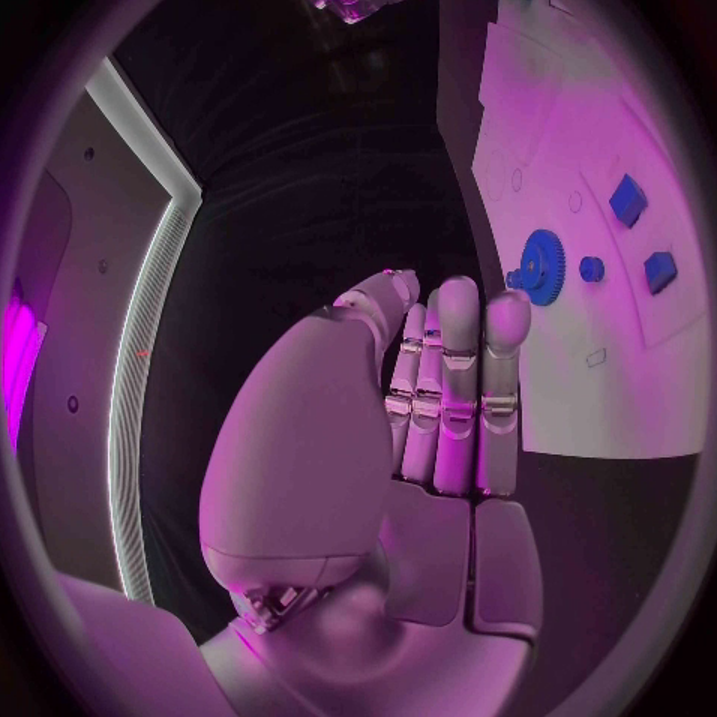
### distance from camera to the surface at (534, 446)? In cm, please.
16.5 cm.

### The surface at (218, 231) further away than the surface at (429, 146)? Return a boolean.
True

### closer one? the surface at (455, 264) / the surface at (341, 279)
The surface at (455, 264).

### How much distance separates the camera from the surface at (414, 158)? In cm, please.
77.2 cm.

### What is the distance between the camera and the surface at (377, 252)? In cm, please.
72.9 cm.

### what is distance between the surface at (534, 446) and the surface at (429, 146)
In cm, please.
111.7 cm.

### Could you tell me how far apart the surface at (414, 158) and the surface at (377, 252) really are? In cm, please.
49.0 cm.

